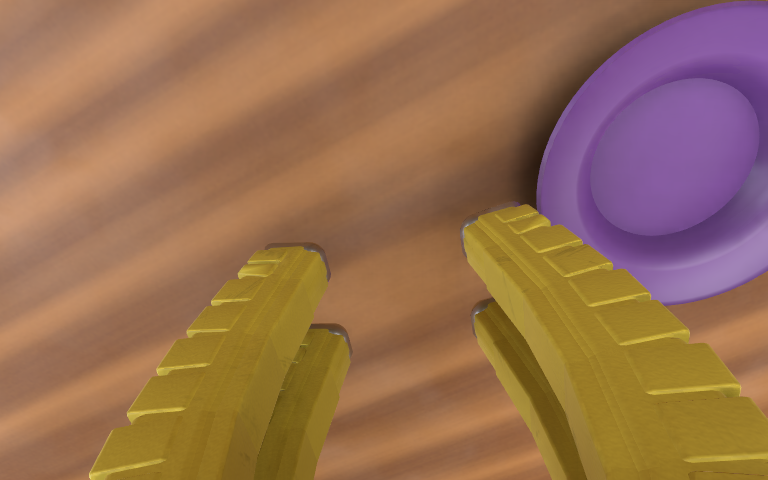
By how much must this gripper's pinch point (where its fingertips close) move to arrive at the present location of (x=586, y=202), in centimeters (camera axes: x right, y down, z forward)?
(6.3, -3.0, 1.8)

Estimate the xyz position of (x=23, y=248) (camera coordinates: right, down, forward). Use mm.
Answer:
(-137, 3, 183)

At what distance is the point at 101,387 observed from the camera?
0.709 feet

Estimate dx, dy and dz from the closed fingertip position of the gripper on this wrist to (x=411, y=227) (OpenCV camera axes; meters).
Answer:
(0.005, -0.022, 0.035)

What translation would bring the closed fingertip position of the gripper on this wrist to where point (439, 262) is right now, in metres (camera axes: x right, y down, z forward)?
(0.016, -0.008, 0.042)

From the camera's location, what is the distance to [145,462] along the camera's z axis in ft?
0.255

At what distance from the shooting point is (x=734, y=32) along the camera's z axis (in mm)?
134

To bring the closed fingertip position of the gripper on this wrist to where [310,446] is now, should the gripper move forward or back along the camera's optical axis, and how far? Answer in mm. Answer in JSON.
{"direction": "back", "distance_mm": 25}

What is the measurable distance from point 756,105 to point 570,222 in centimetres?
6.8

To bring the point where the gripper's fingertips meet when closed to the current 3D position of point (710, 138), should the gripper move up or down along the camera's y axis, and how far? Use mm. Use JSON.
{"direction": "up", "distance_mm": 51}

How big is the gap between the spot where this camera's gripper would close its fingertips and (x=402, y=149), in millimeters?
53

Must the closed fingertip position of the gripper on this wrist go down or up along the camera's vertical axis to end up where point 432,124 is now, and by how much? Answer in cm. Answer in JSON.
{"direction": "up", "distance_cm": 5.6}

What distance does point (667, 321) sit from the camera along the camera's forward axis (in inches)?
3.28

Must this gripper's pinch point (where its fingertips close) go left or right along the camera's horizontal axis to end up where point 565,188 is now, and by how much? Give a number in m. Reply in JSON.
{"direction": "right", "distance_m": 0.053}

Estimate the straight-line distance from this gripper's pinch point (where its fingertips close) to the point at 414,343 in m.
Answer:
0.067

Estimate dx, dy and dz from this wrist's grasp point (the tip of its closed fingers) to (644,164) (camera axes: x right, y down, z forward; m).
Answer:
(0.083, -0.043, 0.019)

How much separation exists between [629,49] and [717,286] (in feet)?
0.311

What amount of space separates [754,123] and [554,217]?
0.236 feet

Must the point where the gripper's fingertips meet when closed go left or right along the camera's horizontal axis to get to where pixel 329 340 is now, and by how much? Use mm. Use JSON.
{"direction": "left", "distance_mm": 22}

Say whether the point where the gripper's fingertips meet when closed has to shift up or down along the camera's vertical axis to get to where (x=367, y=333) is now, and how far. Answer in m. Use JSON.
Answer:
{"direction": "down", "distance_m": 0.022}
